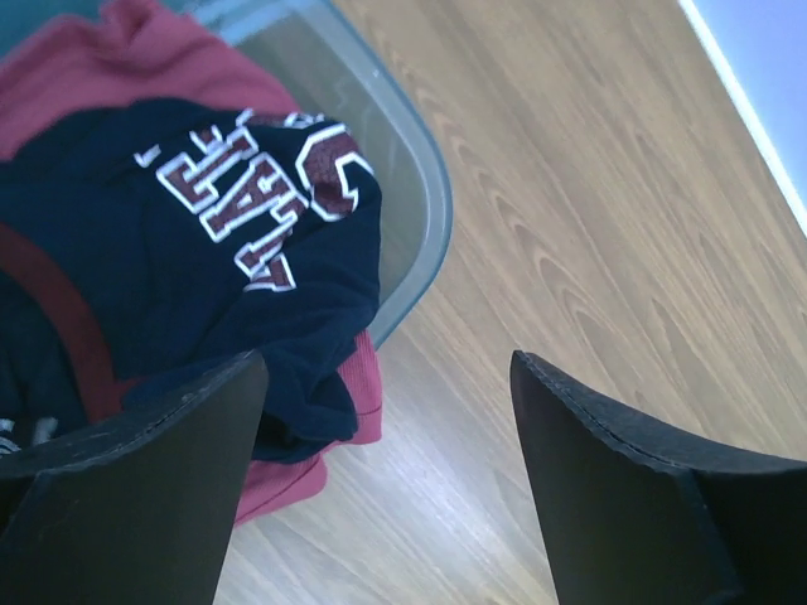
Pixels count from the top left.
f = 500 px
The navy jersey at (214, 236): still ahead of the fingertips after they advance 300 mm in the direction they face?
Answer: no
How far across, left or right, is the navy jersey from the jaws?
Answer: left 100 mm
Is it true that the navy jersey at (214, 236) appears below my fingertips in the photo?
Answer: no
